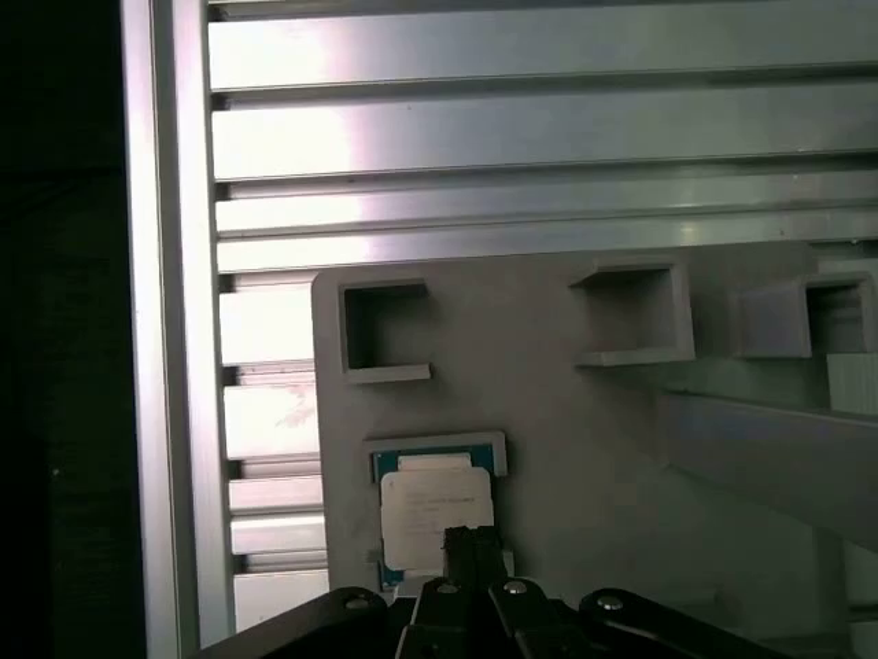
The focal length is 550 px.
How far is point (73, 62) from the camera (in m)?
1.052
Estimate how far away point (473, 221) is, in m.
0.237
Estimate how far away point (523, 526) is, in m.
0.226
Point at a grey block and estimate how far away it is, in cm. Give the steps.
Location: (803, 302)
Edges: (800, 276), (808, 357)
Size in pixels = sqrt((808 - 800)^2 + (357 - 276)^2) = 81 px
Real size ≈ 2.9 cm
Distance = focal length * real size / size in pixels = 550 * 2.9 / 81 = 19.7 cm
